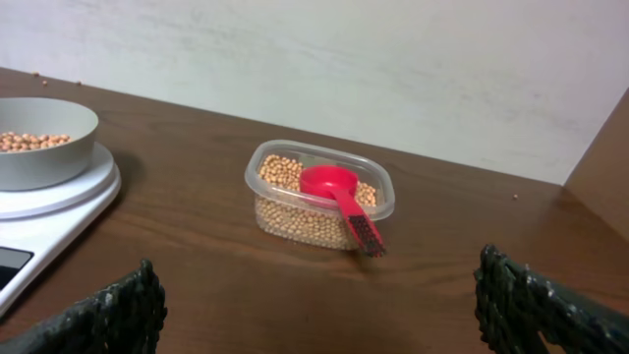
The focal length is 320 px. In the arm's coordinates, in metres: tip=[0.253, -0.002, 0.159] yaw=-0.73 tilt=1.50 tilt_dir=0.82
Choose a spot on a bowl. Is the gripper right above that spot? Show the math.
Bowl: pixel (35, 168)
Where the gripper would land: below the picture
Gap right in the picture ≈ -0.219 m
Gap up in the picture ≈ 0.169 m
Picture right, in the arm's axes = (cos(yaw), sin(yaw)) = (cos(-0.73), sin(-0.73)) = (0.745, -0.667)
Picture up, in the arm's axes = (-sin(yaw), cos(yaw)) = (0.667, 0.745)
Move = gap right × picture right + gap up × picture up = -0.219 × (0.745, -0.667) + 0.169 × (0.667, 0.745) = (-0.050, 0.272) m
New position = tip + move = (0.253, -0.002) + (-0.050, 0.272) = (0.203, 0.270) m
Distance to move = √((-0.050)² + 0.272²) = 0.277 m
Lined up (within 0.02 m)? 0.277 ≥ 0.02, so no
